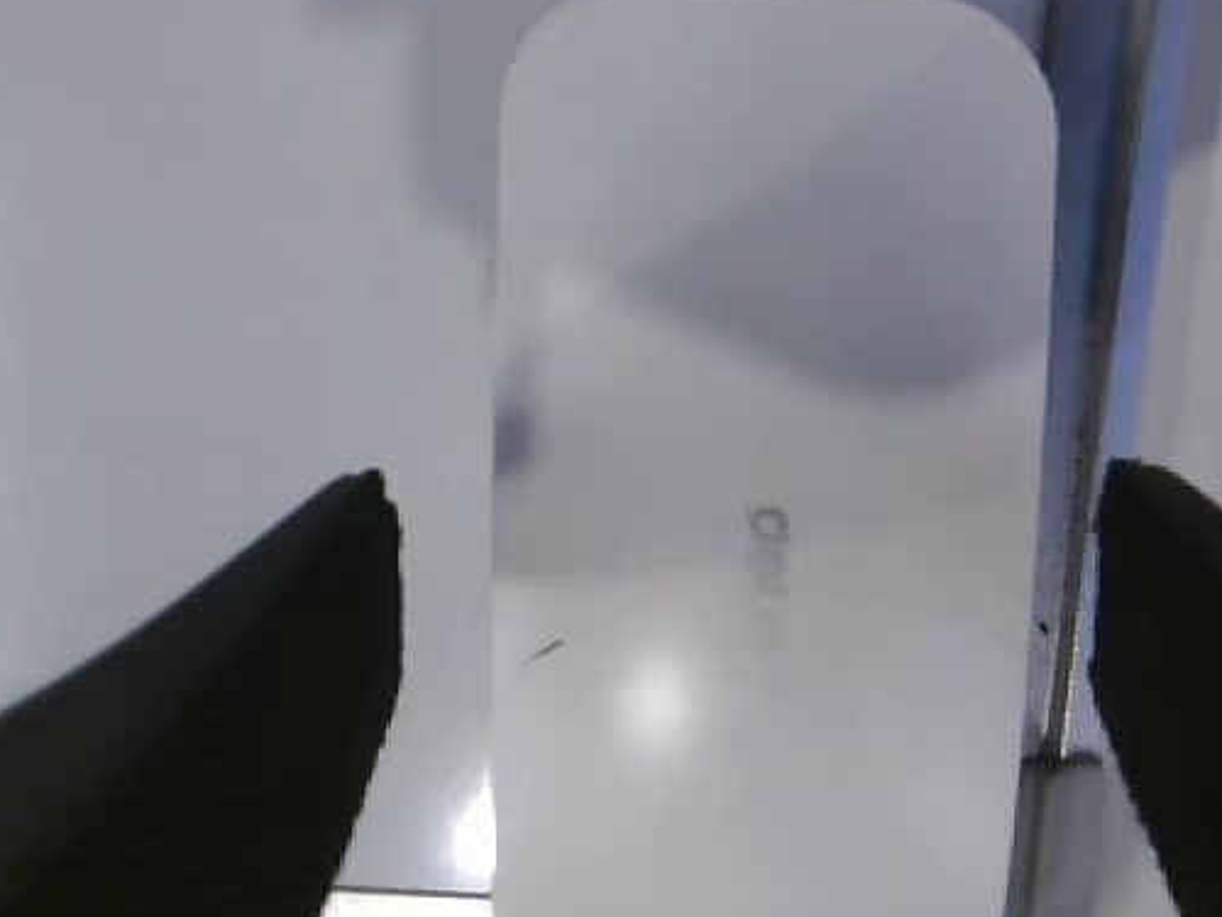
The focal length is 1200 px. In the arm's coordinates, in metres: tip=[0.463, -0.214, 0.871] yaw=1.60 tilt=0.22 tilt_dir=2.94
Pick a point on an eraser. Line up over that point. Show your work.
Eraser: at (775, 482)
Spot straight below the gripper: (734, 487)
Offset right in the picture ≈ 0.005 m
Offset up in the picture ≈ 0.001 m
Picture right, in the arm's axes = (cos(yaw), sin(yaw)) = (cos(1.60), sin(1.60)) = (-0.029, 1.000)
Picture up, in the arm's axes = (-sin(yaw), cos(yaw)) = (-1.000, -0.029)
Move = offset right × picture right + offset up × picture up = 0.005 × (-0.029, 1.000) + 0.001 × (-1.000, -0.029) = (-0.001, 0.005) m
Goal = tip + move = (0.463, -0.214) + (-0.001, 0.005) = (0.462, -0.209) m
Distance to move = √((-0.001)² + 0.005²) = 0.005 m
Lined up before moving (within 0.02 m)? 0.005 < 0.02, so yes
